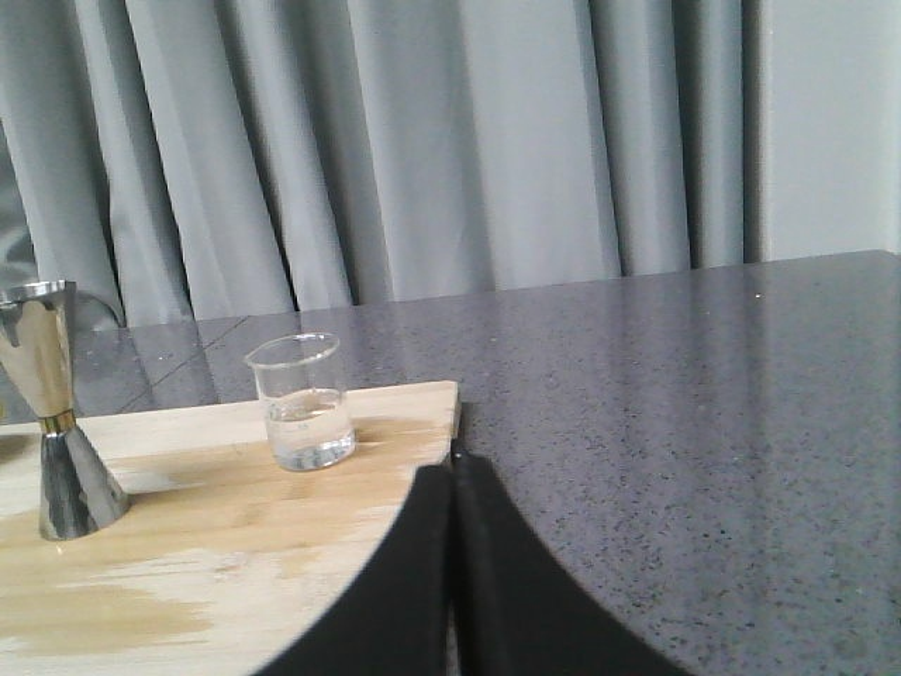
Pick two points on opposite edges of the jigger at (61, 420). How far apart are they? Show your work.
Actual size ≈ 11.8 cm
Endpoints: (30, 285), (88, 533)
Size in pixels = sqrt((88 - 30)^2 + (533 - 285)^2) = 255 px
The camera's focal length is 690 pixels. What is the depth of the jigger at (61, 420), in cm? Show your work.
Depth = focal length * actual size / size in pixels = 690 * 11.8 / 255 = 31.9 cm
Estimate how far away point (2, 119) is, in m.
0.74
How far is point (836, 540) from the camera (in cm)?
27.4
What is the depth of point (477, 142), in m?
0.74
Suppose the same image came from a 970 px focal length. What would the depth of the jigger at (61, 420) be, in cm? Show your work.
Depth = focal length * actual size / size in pixels = 970 * 11.8 / 255 = 44.9 cm
